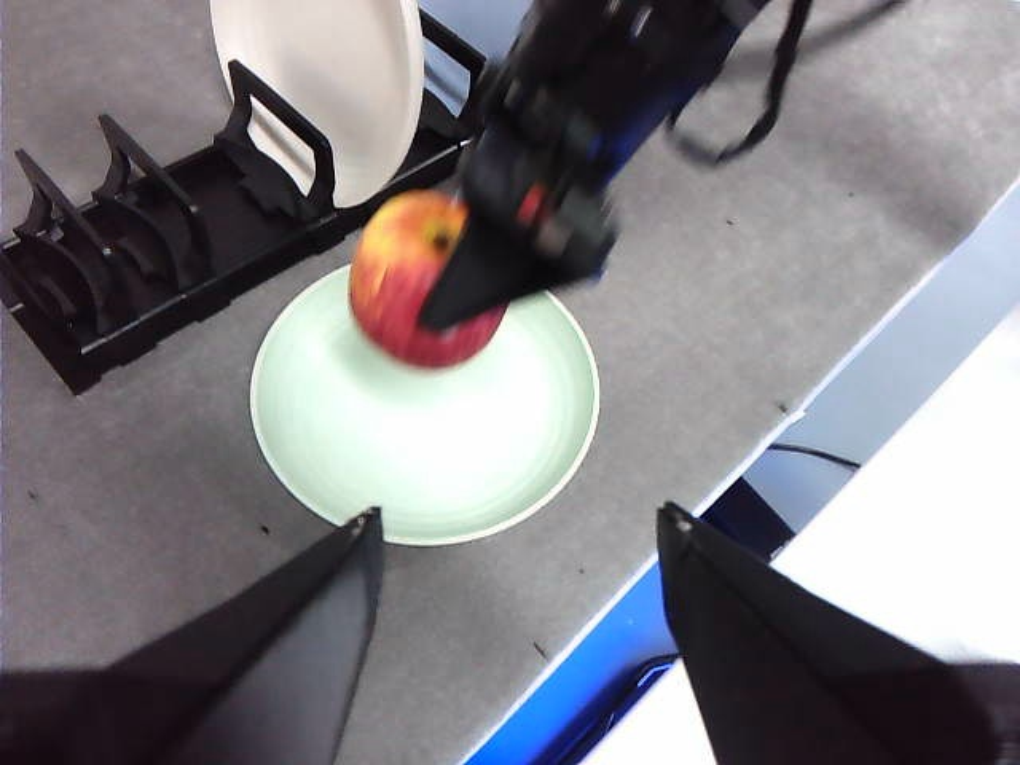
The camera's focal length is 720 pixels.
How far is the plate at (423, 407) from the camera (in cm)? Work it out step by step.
Physical size ≈ 19.6 cm
Edge pixels: (251, 388), (594, 436)
Size in the image = √((594 - 251)² + (436 - 388)²) = 346 px
Distance = focal length × physical size / size in the image = 720 × 19.6 / 346 = 40.8 cm
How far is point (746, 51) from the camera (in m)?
0.675
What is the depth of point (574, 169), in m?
0.283
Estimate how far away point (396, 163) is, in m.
0.437
